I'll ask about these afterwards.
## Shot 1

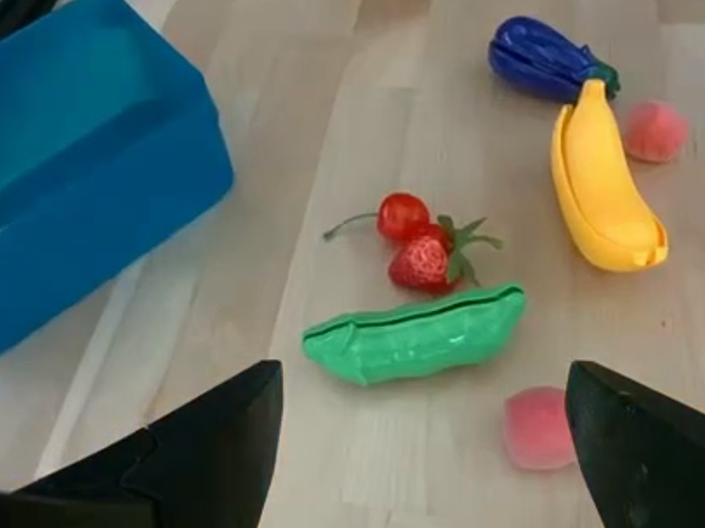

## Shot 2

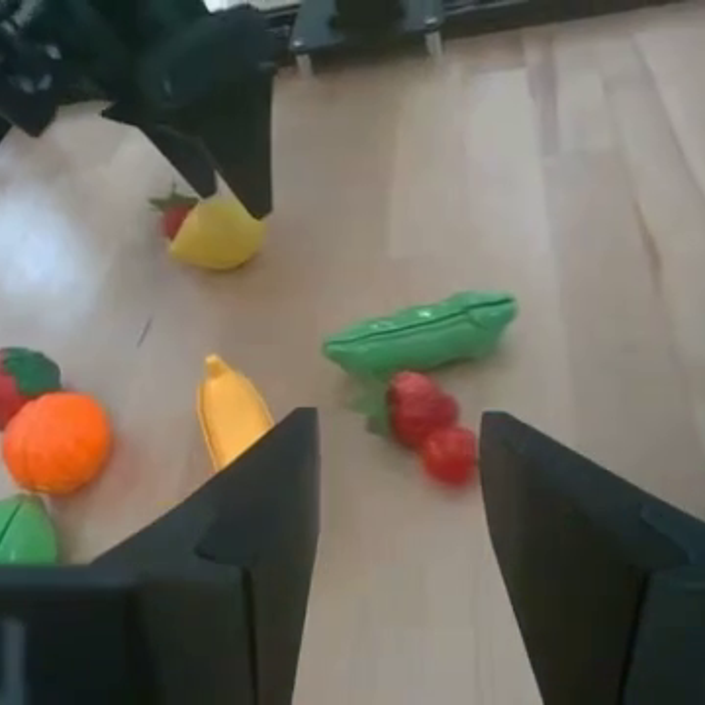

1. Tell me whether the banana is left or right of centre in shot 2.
left
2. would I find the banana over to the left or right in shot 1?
right
